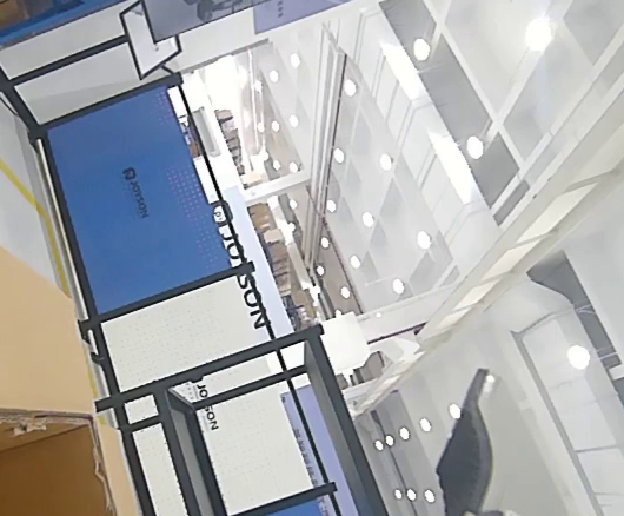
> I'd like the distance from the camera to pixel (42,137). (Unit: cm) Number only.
382.5
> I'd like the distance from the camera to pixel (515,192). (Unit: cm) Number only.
536.9
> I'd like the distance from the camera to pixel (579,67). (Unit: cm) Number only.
505.9
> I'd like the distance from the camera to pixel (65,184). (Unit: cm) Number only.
371.5
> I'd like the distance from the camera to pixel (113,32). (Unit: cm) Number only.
348.5
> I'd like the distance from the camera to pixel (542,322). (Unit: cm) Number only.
572.3
